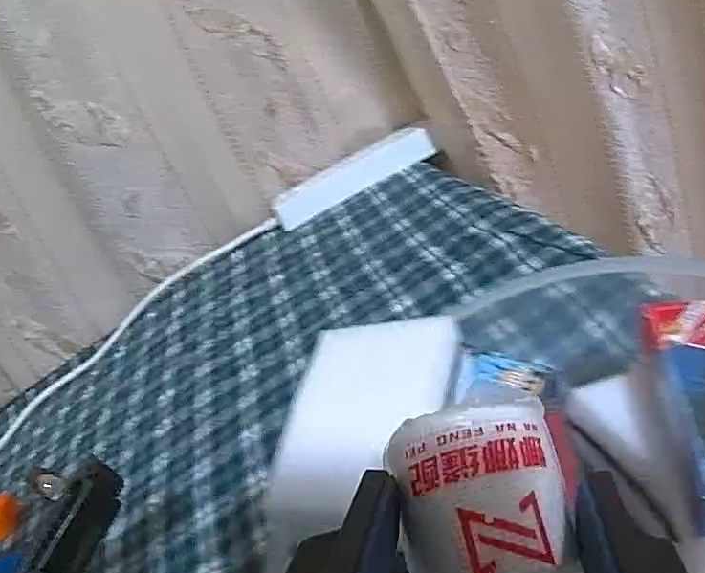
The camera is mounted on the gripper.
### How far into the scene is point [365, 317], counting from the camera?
roughly 377 mm

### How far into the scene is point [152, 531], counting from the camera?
roughly 311 mm

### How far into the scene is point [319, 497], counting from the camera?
roughly 184 mm

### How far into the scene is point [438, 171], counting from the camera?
roughly 544 mm

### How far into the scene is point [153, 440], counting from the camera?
roughly 395 mm

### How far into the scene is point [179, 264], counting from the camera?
roughly 627 mm

